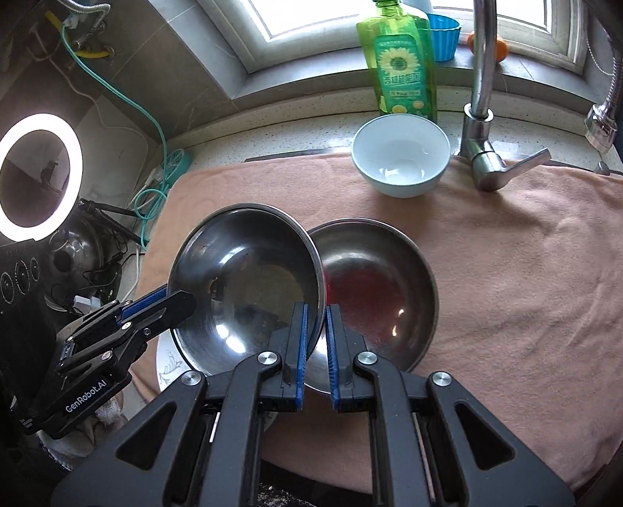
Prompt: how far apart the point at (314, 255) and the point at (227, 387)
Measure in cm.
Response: 7.8 centimetres.

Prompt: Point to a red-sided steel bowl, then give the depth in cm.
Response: (247, 283), 17.1 centimetres

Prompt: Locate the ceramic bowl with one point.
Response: (400, 159)

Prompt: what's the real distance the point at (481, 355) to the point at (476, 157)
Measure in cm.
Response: 21.3 centimetres.

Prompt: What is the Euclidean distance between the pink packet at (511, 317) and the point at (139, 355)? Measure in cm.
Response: I can't answer that: there isn't a pink packet in the photo.

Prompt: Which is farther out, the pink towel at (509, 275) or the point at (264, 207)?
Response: The pink towel at (509, 275).

